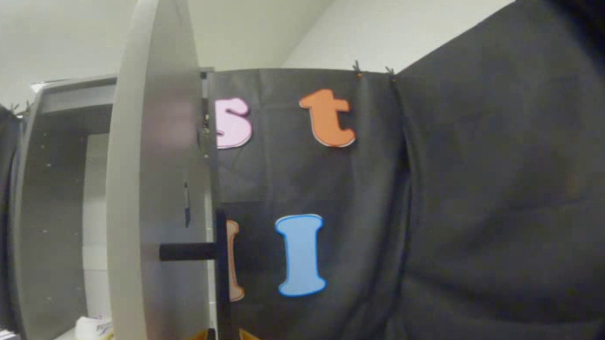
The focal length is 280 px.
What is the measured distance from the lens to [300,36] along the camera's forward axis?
2.24m

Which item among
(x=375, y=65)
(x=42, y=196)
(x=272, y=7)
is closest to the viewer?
(x=42, y=196)

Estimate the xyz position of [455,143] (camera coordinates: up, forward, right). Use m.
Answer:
(0.131, 0.926, 0.560)

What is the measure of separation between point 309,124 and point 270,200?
36.1cm

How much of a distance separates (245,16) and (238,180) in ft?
5.74

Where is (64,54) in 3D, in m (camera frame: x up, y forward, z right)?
(1.200, 1.497, -1.716)

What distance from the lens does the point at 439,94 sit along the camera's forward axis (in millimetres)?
1009

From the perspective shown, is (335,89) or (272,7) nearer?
(335,89)

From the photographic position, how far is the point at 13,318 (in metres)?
0.49

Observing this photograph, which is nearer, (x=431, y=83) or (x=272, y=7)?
(x=431, y=83)

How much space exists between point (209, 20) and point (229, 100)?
1410 millimetres

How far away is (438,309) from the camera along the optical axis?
783 millimetres

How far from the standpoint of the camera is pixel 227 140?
1.00 metres

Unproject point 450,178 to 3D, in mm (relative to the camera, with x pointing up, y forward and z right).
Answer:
(-9, 915, 531)

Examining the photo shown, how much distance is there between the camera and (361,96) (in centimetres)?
115.1

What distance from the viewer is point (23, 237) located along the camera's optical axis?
301 millimetres

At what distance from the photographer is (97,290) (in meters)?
0.52

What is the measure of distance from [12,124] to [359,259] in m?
1.52

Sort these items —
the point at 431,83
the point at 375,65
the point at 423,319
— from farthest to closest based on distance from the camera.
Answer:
1. the point at 375,65
2. the point at 431,83
3. the point at 423,319

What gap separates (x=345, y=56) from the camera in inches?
65.42

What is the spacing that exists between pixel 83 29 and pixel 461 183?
2423 millimetres

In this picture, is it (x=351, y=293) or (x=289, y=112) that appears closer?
(x=351, y=293)

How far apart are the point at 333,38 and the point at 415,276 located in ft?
5.60
